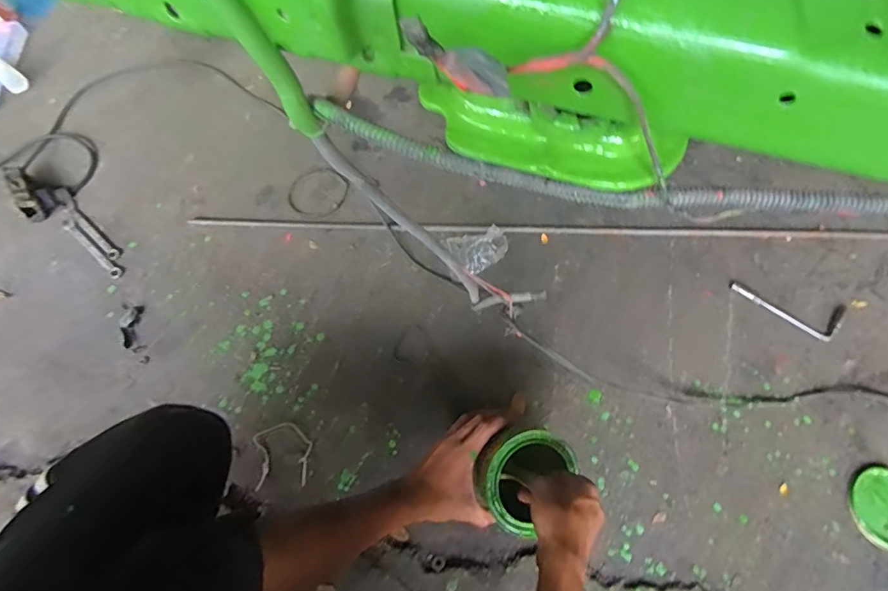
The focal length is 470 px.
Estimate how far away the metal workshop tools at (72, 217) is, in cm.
76.2
